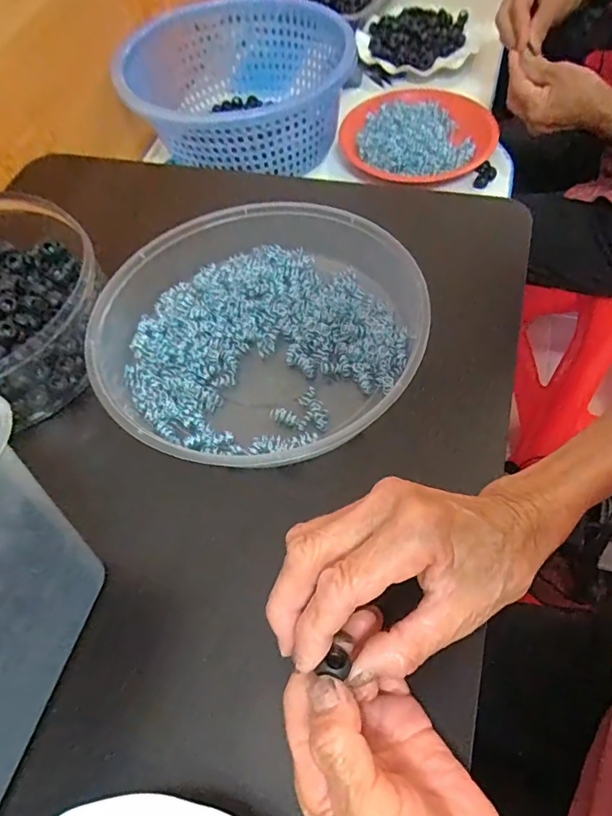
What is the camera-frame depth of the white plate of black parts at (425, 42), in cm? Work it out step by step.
Opposite edges: (355, 39), (480, 42)
Real span across the line of sight: about 18.3 cm
Span in pixels = sqrt((480 - 355)^2 + (42 - 39)^2) = 125 px
Focal length: about 510 px
Depth = focal length * real span / span in pixels = 510 * 18.3 / 125 = 74.7 cm
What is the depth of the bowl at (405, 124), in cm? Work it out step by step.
Opposite edges: (339, 126), (498, 143)
Real span across the line of sight: about 20.0 cm
Span in pixels = sqrt((498 - 339)^2 + (143 - 126)^2) = 160 px
Depth = focal length * real span / span in pixels = 510 * 20.0 / 160 = 63.8 cm
